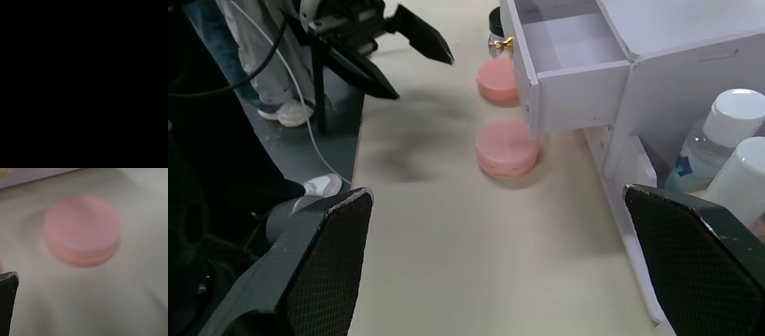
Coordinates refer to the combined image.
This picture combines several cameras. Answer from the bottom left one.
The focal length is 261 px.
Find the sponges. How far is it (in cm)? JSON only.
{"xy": [82, 228], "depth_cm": 18.1}
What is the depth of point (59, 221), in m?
0.182
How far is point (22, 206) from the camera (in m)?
0.203
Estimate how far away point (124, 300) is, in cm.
16.3
